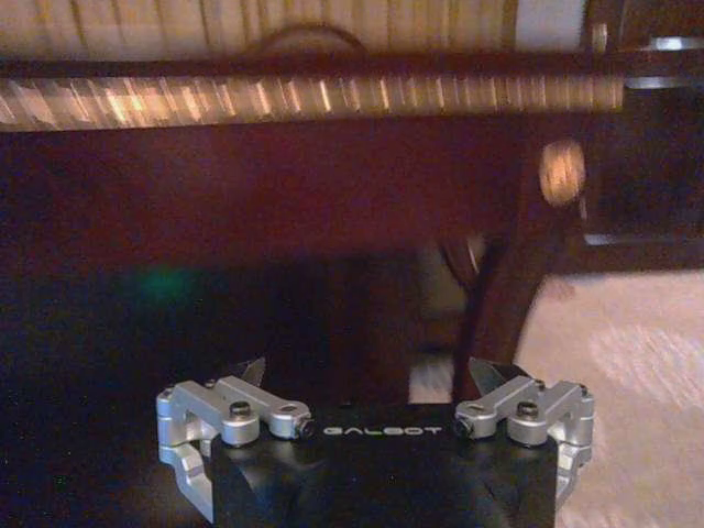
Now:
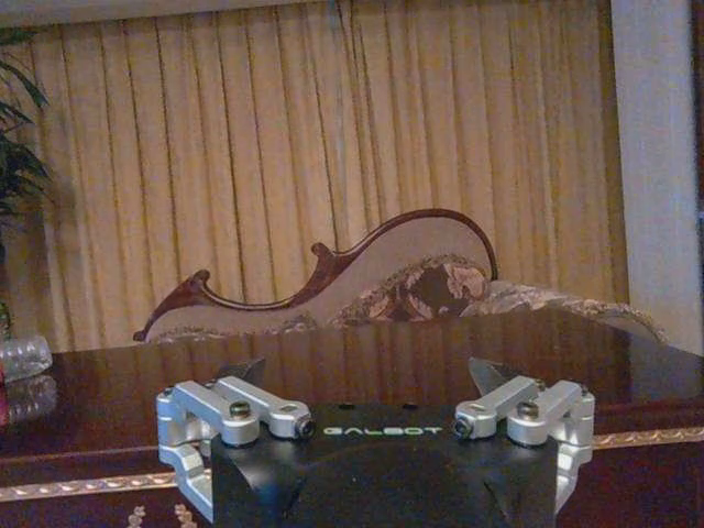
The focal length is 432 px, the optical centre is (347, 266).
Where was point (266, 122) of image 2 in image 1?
out of view
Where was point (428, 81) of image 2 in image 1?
out of view
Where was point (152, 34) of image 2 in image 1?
out of view
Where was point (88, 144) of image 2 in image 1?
out of view
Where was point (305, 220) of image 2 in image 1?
[167, 20]
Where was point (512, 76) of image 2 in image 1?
out of view
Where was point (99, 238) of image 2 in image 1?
out of view
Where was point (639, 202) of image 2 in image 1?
[530, 32]
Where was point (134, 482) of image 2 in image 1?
out of view
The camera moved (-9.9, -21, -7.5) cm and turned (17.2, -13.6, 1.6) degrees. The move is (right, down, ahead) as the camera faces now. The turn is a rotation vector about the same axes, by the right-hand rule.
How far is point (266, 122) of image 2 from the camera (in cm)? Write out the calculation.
In image 1: out of view, so can't triangulate
Estimated depth: about 246.9 cm
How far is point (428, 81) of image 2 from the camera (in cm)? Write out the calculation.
In image 1: out of view, so can't triangulate
Estimated depth: about 248.6 cm
